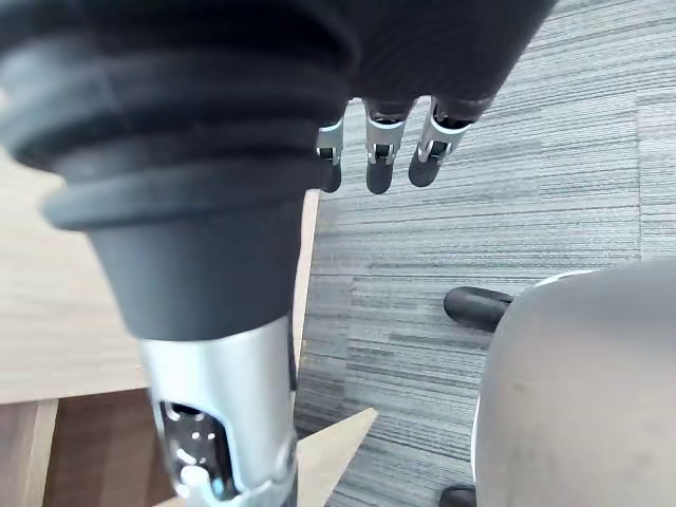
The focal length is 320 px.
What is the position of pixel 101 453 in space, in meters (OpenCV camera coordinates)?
(-0.447, 0.367, 0.614)

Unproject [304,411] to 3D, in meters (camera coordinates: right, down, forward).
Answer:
(-0.055, 0.315, 0.690)

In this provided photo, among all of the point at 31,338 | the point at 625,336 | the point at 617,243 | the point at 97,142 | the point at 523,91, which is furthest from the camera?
the point at 523,91

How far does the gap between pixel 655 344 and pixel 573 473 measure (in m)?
0.061

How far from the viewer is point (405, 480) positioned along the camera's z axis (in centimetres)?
57.0

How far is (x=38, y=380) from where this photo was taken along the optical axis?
30.0cm

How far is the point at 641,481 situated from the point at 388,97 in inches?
5.92

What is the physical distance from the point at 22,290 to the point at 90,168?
339 millimetres

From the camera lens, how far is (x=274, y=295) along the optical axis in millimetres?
64

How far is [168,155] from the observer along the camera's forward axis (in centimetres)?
4.9

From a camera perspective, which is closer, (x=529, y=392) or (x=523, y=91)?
(x=529, y=392)

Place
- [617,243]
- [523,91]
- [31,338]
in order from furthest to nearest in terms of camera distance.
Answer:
[523,91], [617,243], [31,338]

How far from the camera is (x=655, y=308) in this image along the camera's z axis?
0.136 m

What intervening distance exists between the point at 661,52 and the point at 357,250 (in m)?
0.629

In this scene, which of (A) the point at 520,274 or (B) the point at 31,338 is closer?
(B) the point at 31,338

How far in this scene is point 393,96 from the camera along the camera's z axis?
3.36 inches

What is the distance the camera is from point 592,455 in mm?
119

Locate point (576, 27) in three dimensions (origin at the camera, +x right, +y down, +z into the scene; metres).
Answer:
(0.463, -0.450, 0.583)

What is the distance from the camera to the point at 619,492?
0.107 metres

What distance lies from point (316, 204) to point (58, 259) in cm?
54.6

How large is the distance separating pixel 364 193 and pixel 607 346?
2.061 feet

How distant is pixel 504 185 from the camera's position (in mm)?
592
